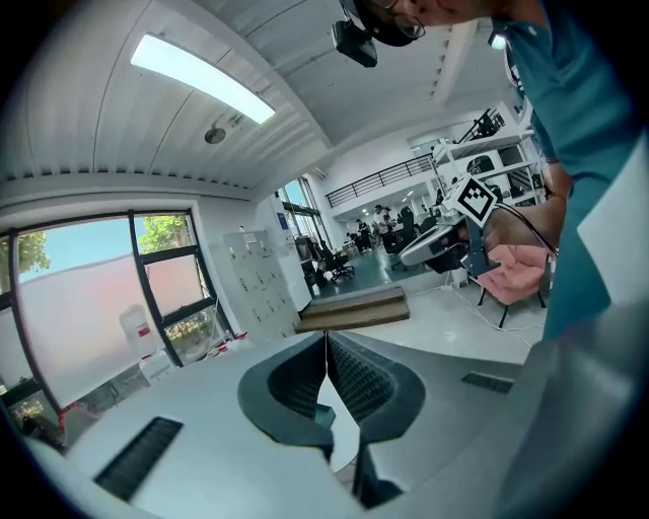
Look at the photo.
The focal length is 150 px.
Operator: For this image, determine the depth of the spot at pixel (374, 192). A rough figure will do.
Robot: Approximately 16 feet.
Operator: What distance separates the spot at pixel (265, 271) from the camera? A rough figure will do.
Robot: Approximately 8 feet.
Operator: Which of these two is further from the camera: the spot at pixel (432, 312), the spot at pixel (216, 191)?
Robot: The spot at pixel (216, 191).
Operator: What's the range from the camera to the spot at pixel (195, 177)? A rough figure will do.
Robot: Approximately 6 feet.
